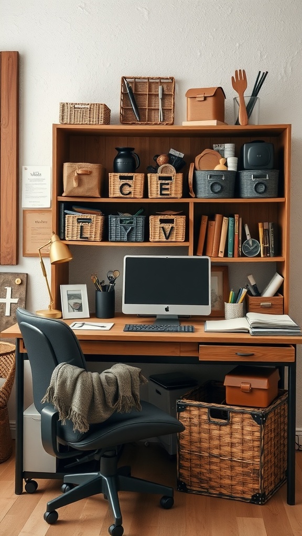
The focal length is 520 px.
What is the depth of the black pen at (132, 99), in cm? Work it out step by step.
Edges: (125, 78), (139, 122)
Physical size across the view ≈ 25.7 cm
Apparent size = sqrt((139 - 125)^2 + (122 - 78)^2) = 46 px
Distance = focal length * physical size / apparent size = 520 * 25.7 / 46 = 290.5 cm
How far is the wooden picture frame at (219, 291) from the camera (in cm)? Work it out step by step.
Edges: (220, 265), (219, 317)
Physical size across the view ≈ 30.9 cm
Apparent size = sqrt((220 - 219)^2 + (317 - 265)^2) = 52 px
Distance = focal length * physical size / apparent size = 520 * 30.9 / 52 = 309.0 cm
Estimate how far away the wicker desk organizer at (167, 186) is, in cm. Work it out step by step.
Edges: (147, 186), (182, 186)
Physical size across the view ≈ 19.2 cm
Apparent size = 182 - 147 = 35 px
Distance = focal length * physical size / apparent size = 520 * 19.2 / 35 = 285.3 cm
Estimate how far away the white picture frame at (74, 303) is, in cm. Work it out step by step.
Edges: (74, 284), (74, 318)
Physical size across the view ≈ 19.4 cm
Apparent size = 318 - 284 = 34 px
Distance = focal length * physical size / apparent size = 520 * 19.4 / 34 = 296.7 cm
